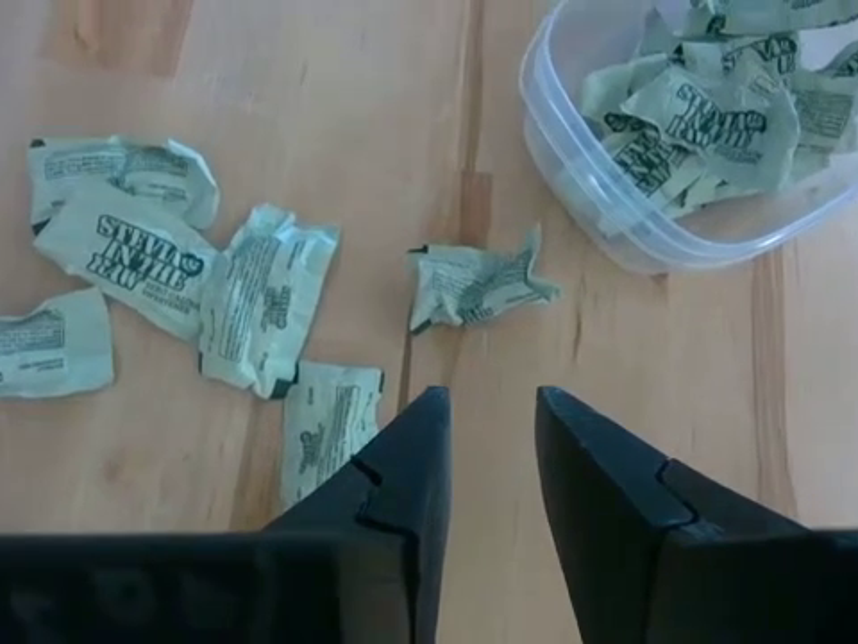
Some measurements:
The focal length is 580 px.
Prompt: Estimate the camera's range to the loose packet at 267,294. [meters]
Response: Close to 0.171 meters.

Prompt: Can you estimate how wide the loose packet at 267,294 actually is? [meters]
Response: About 0.031 meters across.

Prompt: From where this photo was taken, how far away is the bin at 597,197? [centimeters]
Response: That's 15.9 centimeters.

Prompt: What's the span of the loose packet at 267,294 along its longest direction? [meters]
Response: close to 0.055 meters

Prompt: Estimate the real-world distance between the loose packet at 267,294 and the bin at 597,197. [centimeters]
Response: Roughly 9.8 centimeters in a straight line.

